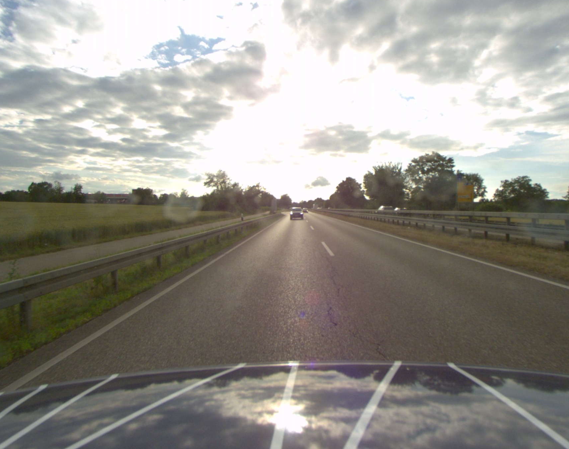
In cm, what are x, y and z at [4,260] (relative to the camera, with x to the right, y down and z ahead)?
(-1102, 139, 1249)

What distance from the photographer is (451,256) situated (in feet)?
30.1

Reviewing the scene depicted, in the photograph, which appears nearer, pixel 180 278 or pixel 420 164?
pixel 180 278

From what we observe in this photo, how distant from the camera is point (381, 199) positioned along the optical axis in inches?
2925

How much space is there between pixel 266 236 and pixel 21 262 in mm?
10758

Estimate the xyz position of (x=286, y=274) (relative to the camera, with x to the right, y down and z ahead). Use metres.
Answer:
(0.08, 1.25, 7.66)

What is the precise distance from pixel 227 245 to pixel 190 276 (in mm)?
6079

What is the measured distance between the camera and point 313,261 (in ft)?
30.4

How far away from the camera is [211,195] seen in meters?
65.0

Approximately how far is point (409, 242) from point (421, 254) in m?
3.24

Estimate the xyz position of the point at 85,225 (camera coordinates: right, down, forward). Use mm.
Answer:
(-12492, 29, 19660)

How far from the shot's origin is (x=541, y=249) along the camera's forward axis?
33.2 feet

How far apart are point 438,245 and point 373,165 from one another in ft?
191

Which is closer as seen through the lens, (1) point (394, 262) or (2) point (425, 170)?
(1) point (394, 262)

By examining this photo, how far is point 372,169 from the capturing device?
65.9 metres

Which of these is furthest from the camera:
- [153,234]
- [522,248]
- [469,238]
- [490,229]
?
[153,234]

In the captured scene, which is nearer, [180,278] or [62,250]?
[180,278]

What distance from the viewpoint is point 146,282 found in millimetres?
7551

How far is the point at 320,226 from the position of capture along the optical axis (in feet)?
80.6

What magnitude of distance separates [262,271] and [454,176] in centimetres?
4449

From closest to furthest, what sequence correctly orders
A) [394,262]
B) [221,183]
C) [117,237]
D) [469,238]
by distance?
[394,262]
[469,238]
[117,237]
[221,183]

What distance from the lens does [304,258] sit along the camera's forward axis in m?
9.83

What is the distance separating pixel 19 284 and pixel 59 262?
12.9 feet
